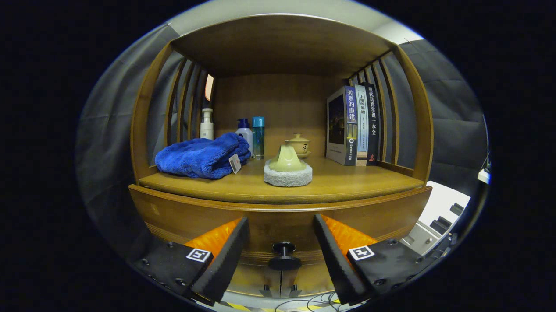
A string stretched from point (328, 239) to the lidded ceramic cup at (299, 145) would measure 36.7 cm.
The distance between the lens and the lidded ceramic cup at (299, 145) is 43.7 cm.
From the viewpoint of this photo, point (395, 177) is 22.1 cm away.
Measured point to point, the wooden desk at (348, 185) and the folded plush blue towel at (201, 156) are 23.6 cm apart.
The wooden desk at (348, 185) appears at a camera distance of 19.9 cm.
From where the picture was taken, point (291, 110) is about 52.1 cm away.
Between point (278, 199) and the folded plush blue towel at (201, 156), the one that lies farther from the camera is the folded plush blue towel at (201, 156).
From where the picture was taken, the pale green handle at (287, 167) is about 20.7 cm away.
